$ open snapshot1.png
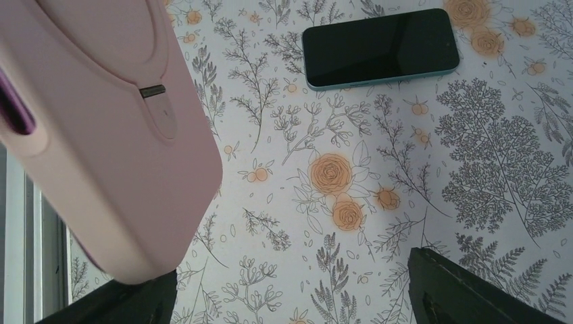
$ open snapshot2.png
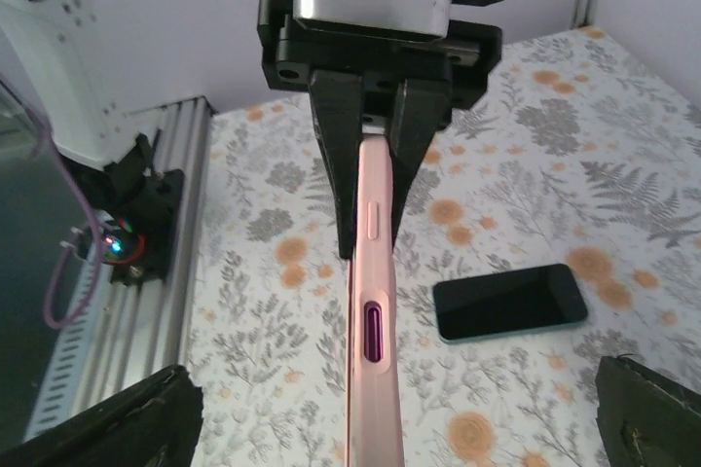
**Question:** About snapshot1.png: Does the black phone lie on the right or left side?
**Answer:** Right.

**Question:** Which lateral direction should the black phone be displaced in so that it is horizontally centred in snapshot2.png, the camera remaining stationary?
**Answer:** Left.

